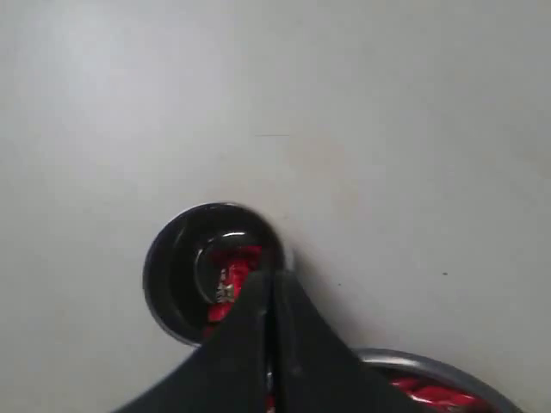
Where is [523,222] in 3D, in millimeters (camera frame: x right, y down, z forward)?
(155, 21, 266)

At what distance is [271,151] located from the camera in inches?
11.04

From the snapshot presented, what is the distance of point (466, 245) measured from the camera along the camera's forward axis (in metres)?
0.266

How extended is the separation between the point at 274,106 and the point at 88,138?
0.127 metres

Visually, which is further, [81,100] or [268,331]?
[81,100]

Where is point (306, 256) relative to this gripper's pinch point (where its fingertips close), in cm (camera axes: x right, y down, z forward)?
(2.1, 1.2, 14.9)

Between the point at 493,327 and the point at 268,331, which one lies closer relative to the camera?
the point at 268,331

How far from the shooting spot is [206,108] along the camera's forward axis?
28.7cm

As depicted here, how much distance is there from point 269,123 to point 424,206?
0.372 ft

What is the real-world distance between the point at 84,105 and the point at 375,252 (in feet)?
0.712

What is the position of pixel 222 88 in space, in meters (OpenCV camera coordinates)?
(-0.035, -0.068, 0.289)

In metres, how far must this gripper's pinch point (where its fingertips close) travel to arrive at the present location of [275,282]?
0.016

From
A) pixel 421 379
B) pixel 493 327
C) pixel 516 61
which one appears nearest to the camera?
pixel 421 379

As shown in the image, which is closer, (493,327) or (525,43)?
(493,327)

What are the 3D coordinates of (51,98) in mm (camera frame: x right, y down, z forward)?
(-153, -61, 293)

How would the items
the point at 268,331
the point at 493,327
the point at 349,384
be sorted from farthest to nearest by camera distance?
the point at 493,327, the point at 268,331, the point at 349,384

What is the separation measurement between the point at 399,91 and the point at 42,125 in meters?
0.241

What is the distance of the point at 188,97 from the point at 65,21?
105 mm

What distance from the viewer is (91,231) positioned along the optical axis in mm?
277

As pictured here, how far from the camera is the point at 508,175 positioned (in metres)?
0.271

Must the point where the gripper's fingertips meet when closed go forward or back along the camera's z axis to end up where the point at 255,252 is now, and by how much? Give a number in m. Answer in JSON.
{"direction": "forward", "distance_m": 0.116}

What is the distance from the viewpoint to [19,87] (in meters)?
0.295

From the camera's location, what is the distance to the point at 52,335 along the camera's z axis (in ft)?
0.876

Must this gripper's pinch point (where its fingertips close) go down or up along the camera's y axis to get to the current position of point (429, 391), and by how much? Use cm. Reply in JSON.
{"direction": "down", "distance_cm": 7.7}

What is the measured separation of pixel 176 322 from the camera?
20.0 cm

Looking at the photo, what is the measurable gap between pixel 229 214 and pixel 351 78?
13.5 centimetres

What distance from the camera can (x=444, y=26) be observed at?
288 millimetres
